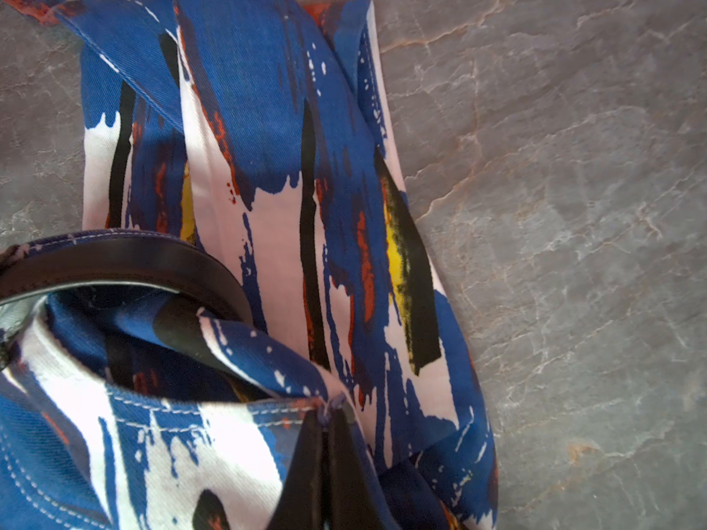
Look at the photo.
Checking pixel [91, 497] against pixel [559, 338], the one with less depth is pixel [91, 497].
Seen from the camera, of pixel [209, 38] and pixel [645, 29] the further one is pixel [645, 29].
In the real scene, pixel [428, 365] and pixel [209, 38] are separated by 21.2 cm, point to point.
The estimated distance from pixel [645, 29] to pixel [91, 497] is 36.9 cm.
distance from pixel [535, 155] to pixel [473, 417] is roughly 15.6 cm
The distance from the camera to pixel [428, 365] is 18.5 cm.
